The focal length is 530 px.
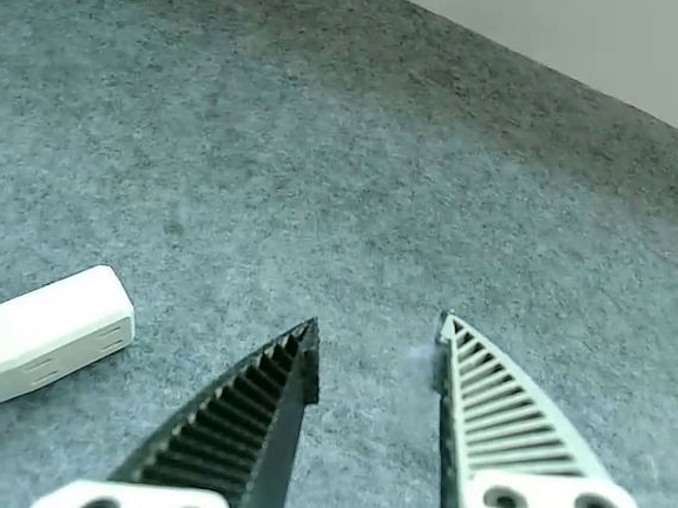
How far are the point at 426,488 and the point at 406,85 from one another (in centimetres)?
22.0

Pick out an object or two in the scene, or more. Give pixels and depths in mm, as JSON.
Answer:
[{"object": "white outlet block", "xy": [51, 331], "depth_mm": 160}]

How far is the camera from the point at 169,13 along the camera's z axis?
28.3 cm

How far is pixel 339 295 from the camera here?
8.90 inches

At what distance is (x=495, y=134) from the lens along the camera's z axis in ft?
1.036

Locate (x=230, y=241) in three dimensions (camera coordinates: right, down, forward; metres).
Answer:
(-0.045, -0.005, 0.224)

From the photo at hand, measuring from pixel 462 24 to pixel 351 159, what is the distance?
16.5 cm

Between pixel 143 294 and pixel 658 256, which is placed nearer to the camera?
pixel 143 294

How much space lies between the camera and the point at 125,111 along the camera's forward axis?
24.2 centimetres

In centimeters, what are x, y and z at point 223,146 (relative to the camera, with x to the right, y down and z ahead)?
(-5.3, -5.0, 24.8)

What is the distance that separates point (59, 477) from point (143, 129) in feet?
0.476

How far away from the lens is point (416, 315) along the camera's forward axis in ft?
0.764

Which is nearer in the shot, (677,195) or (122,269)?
(122,269)

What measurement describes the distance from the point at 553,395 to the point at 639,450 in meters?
0.045

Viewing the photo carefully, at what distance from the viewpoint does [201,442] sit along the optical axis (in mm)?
91

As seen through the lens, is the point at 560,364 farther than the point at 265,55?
No

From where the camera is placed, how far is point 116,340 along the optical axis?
0.179m

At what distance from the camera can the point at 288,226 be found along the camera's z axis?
0.236 m
